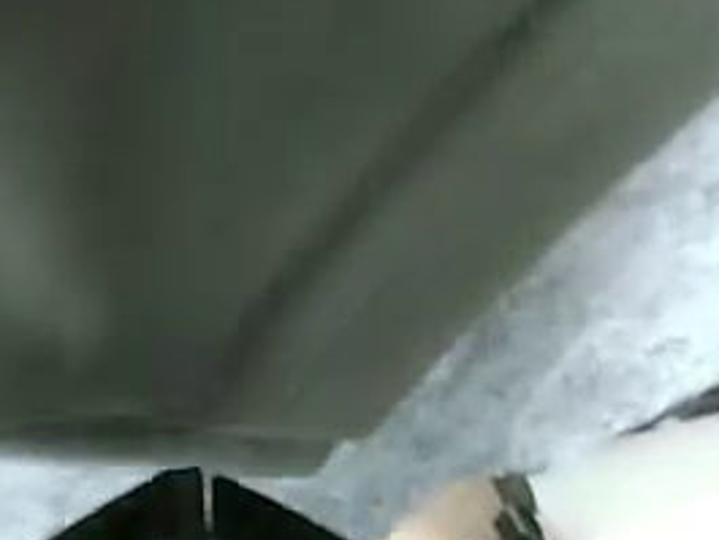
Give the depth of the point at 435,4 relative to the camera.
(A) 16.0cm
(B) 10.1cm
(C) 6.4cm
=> B
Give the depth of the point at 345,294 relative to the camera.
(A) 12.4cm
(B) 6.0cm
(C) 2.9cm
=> A
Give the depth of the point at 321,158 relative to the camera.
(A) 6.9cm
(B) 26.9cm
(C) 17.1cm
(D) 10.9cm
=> D
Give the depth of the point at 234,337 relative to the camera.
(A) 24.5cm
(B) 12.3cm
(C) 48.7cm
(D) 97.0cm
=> B
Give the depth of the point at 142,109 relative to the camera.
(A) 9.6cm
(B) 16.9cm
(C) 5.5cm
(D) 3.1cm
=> A
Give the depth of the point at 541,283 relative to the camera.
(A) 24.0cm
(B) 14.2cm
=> B
